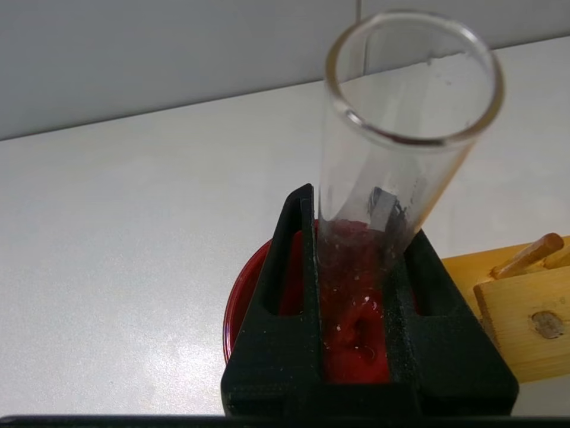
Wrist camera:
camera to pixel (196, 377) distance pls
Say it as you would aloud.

Nine inches

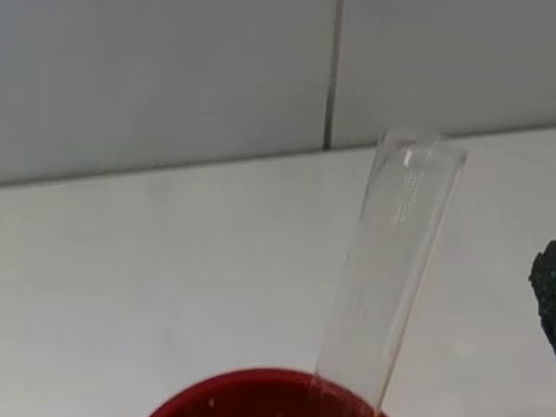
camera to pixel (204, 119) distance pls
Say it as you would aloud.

Fourteen inches

